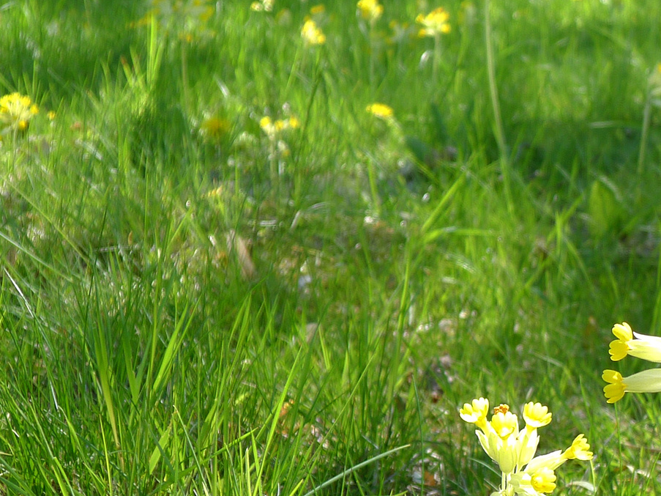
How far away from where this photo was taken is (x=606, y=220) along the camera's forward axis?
2.34m

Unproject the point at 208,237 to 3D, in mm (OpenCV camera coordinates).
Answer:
(-259, -23, 1934)

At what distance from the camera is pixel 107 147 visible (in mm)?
2240

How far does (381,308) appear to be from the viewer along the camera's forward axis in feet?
6.17

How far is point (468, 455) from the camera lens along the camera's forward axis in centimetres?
149

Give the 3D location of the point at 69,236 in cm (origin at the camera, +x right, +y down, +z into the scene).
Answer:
(-54, -2, 191)

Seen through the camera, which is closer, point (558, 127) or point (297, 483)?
point (297, 483)

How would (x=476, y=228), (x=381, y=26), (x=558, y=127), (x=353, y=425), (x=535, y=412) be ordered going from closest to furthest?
1. (x=535, y=412)
2. (x=353, y=425)
3. (x=476, y=228)
4. (x=558, y=127)
5. (x=381, y=26)

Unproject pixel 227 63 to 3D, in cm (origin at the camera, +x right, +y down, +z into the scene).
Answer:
(-39, -70, 345)

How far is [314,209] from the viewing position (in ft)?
7.58

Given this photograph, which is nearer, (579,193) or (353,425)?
(353,425)

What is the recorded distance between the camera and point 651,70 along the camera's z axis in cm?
340

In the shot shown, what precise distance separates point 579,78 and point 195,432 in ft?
8.46

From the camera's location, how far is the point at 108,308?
150 centimetres

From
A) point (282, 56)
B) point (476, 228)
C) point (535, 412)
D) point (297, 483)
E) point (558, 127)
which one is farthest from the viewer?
point (282, 56)

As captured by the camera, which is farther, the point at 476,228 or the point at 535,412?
the point at 476,228

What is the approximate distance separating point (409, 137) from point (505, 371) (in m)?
1.18

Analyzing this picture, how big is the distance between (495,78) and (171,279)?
7.11ft

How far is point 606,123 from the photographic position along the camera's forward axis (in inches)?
110

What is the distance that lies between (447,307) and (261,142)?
2.71ft

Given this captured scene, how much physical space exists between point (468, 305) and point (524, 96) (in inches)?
56.9

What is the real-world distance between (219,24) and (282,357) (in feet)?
8.77

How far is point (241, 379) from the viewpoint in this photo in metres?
1.42
